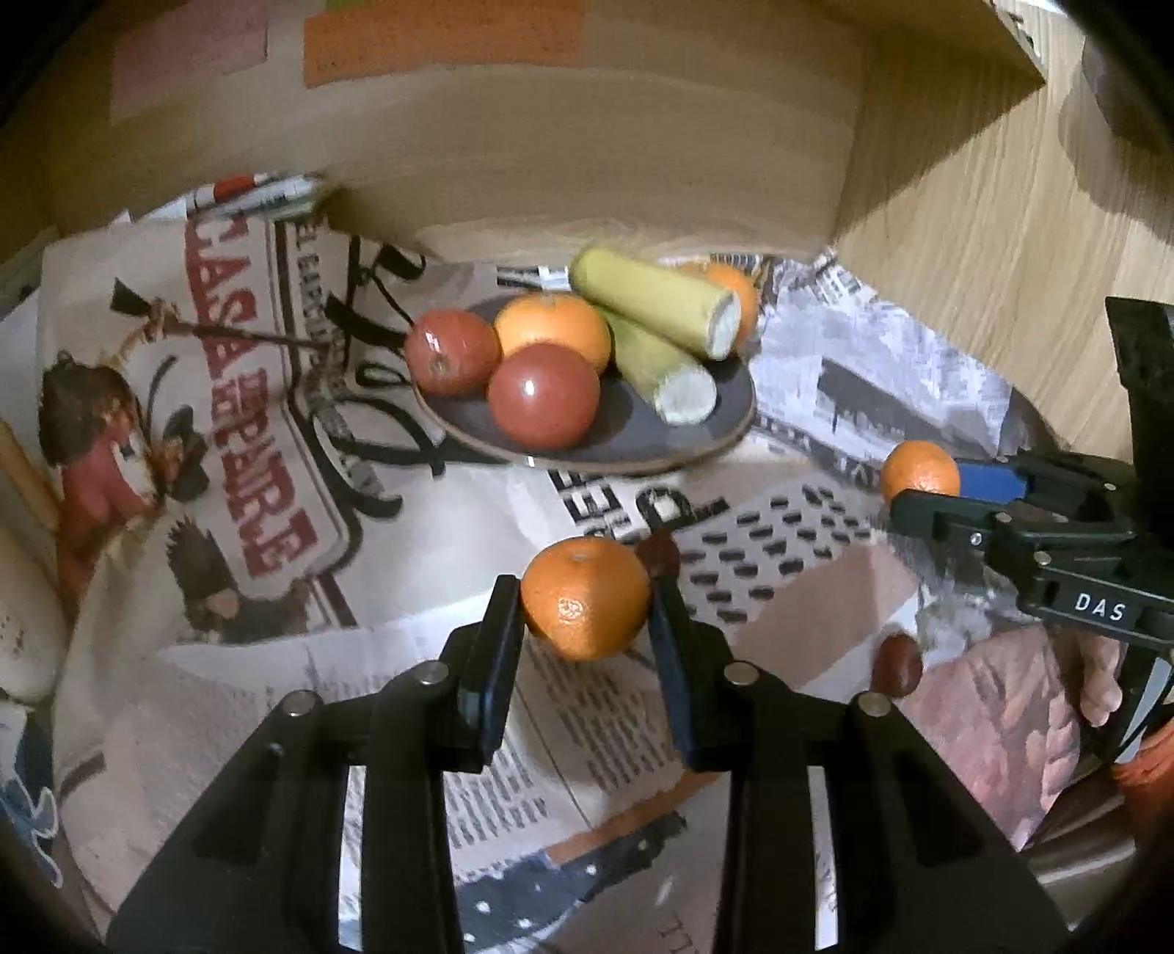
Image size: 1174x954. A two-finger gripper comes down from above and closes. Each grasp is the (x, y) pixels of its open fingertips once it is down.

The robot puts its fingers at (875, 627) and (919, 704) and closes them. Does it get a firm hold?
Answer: No

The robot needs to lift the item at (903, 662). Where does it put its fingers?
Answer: [[894, 710], [898, 625]]

